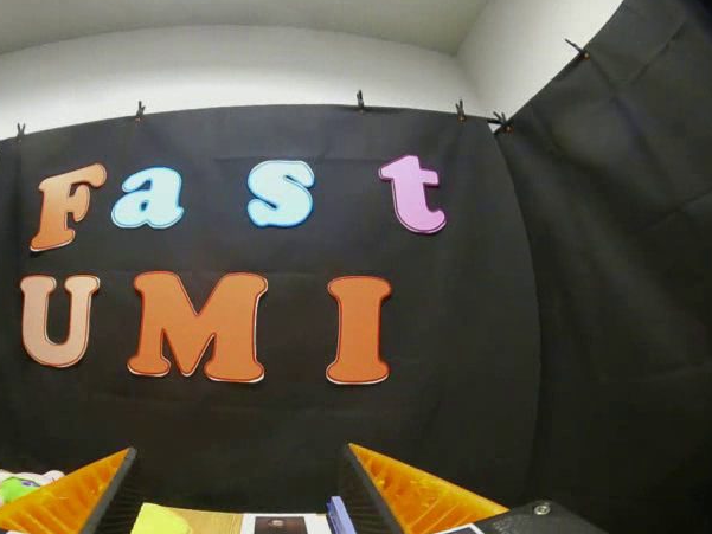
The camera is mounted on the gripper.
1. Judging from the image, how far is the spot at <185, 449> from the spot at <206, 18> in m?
2.85
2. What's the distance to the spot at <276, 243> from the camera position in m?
0.98
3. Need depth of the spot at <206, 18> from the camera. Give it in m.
2.02
